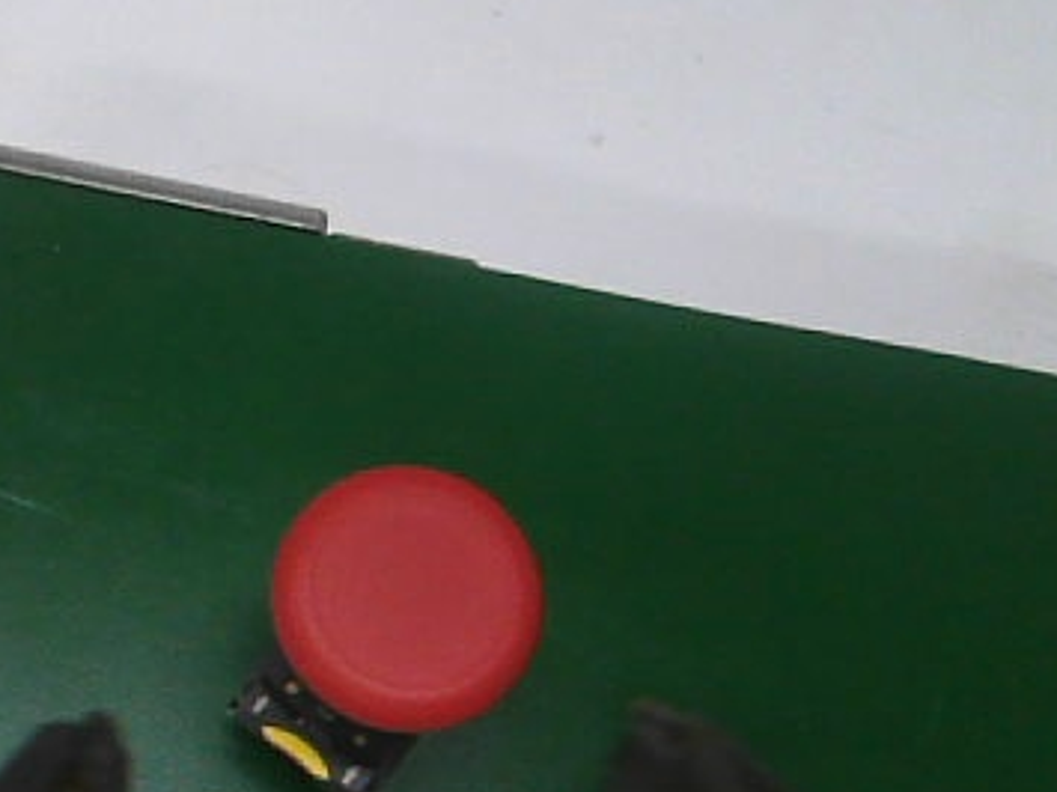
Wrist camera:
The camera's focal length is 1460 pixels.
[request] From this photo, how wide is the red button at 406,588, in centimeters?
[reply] 4.1 cm or so.
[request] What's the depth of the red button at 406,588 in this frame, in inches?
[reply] 8.8 in.
